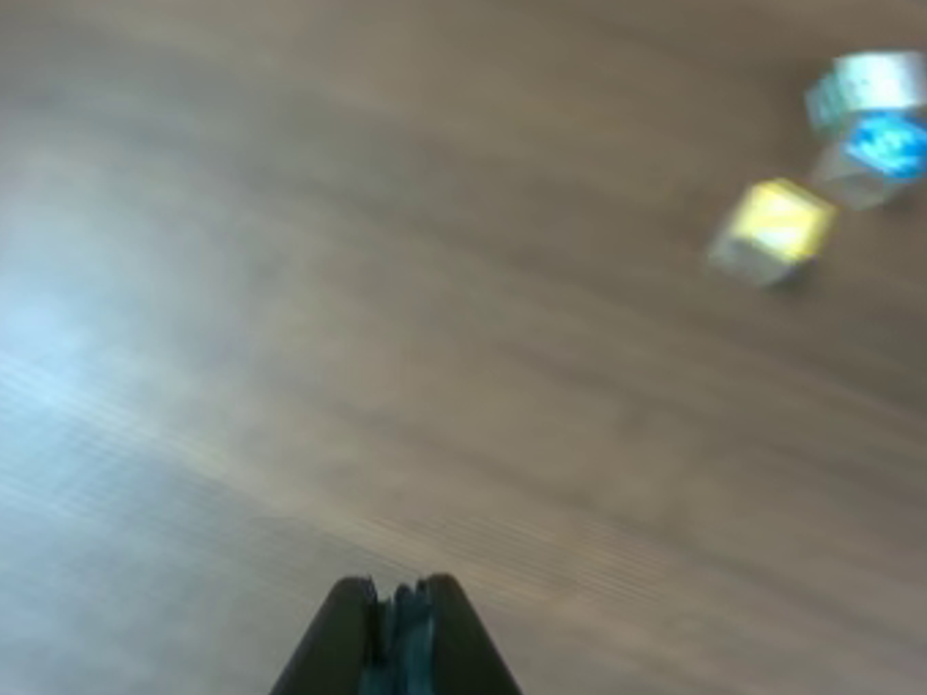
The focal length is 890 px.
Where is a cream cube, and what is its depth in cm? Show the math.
Location: (775, 231)
Edges: (749, 279), (797, 190)
Size in pixels = sqrt((797 - 749)**2 + (279 - 190)**2) = 101 px
Physical size ~ 4.5 cm
Distance from the camera = focal length * physical size / size in pixels = 890 * 4.5 / 101 = 39.7 cm
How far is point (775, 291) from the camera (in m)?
0.415
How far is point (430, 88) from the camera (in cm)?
43.8
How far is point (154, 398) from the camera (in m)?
0.375
